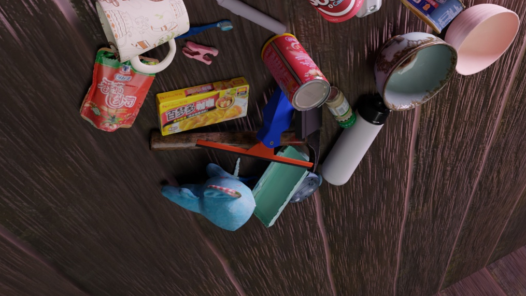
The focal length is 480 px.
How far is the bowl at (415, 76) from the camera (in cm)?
89.4
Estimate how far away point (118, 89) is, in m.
0.67
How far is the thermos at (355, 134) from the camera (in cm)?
104.2
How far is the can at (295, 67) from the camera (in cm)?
75.5
